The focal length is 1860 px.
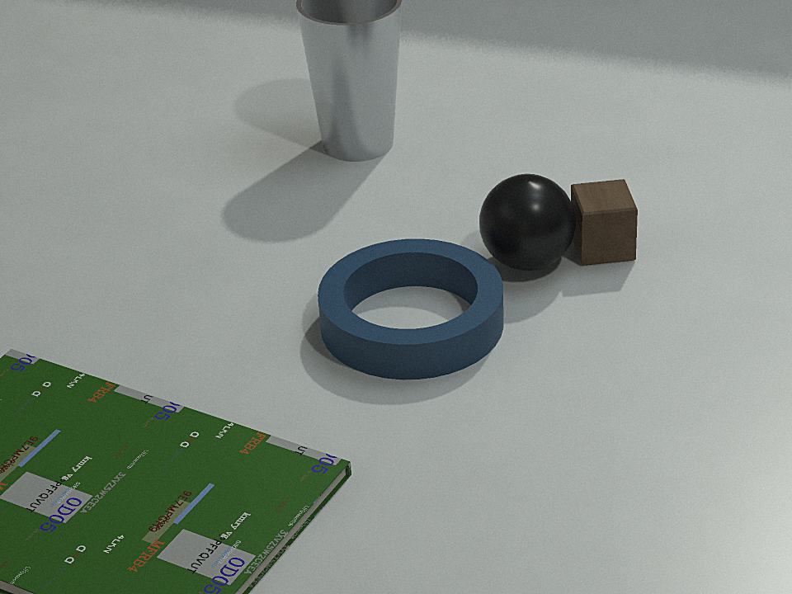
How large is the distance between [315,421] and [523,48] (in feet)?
1.450

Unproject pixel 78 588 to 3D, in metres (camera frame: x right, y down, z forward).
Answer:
(-0.150, 0.138, 0.879)

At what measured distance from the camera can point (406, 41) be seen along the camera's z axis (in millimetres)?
1349

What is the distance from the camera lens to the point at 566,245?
1.079 metres

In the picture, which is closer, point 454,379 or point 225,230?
point 454,379

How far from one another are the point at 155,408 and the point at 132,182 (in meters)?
0.254

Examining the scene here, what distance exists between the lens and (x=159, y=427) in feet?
3.203

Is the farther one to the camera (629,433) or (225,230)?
(225,230)

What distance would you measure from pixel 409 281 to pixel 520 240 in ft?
0.235

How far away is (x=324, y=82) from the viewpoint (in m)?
1.178

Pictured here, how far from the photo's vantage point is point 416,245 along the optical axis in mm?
1083

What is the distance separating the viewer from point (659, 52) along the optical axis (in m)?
1.318

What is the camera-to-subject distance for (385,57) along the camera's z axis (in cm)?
117.0

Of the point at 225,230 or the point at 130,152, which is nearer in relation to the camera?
the point at 225,230

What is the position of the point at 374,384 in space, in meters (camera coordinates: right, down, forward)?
(-0.012, 0.048, 1.015)

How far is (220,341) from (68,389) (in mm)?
95

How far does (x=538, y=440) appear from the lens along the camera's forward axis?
96.9 centimetres
